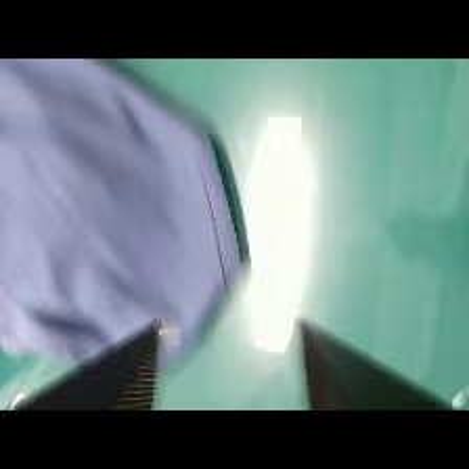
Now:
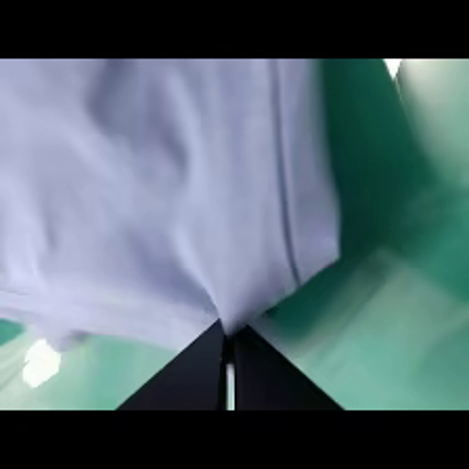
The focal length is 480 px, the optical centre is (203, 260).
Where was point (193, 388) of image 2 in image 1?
on the gripper
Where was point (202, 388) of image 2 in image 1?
on the gripper
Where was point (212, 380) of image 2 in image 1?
on the gripper
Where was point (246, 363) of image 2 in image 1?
on the gripper
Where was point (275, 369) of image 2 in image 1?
on the gripper
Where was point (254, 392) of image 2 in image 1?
on the gripper
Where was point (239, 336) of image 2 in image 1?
on the gripper
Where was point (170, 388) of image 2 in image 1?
on the gripper
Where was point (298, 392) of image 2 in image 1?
on the gripper
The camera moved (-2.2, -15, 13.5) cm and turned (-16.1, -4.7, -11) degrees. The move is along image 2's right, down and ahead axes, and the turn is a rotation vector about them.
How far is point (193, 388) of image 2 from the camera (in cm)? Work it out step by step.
Same point in image 1: it moves with the camera, so can't triangulate
Estimated depth ≈ 11.4 cm
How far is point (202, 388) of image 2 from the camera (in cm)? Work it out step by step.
Same point in image 1: it moves with the camera, so can't triangulate
Estimated depth ≈ 11.4 cm
